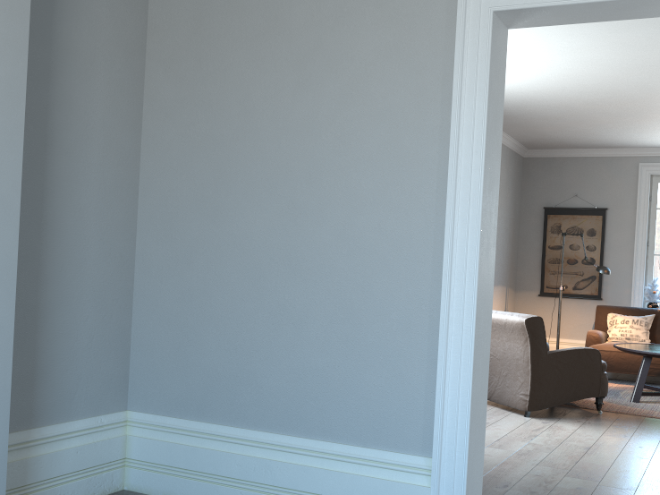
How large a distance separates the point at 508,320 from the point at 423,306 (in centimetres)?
332

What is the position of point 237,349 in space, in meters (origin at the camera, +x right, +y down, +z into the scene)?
(-0.40, 0.45, 3.47)

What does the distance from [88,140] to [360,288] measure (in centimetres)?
134

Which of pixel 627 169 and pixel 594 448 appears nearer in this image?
pixel 594 448

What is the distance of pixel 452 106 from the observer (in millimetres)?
3025

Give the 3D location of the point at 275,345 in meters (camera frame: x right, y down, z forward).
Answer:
(-0.23, 0.42, 3.38)

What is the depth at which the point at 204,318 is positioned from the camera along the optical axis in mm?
3556

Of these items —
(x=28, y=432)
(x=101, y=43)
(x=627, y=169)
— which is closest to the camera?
(x=28, y=432)

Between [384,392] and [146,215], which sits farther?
[146,215]

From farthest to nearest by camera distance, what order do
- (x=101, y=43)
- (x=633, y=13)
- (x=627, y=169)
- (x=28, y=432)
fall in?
(x=627, y=169)
(x=101, y=43)
(x=28, y=432)
(x=633, y=13)

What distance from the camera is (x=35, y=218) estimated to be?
10.6 ft

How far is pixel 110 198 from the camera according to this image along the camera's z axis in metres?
3.60

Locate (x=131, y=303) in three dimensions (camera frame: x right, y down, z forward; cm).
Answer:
(-92, 26, 373)

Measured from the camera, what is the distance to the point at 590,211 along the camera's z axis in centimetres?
972

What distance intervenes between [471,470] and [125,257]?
1.83 meters

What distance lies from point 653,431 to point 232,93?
4075 mm

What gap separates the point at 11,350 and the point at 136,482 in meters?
1.12

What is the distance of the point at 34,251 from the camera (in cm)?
323

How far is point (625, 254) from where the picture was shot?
955 centimetres

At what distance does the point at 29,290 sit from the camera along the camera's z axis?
3.21 m

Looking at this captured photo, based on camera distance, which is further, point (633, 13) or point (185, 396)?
point (185, 396)

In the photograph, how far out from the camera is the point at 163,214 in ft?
12.1

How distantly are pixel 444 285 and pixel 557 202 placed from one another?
7.42 metres
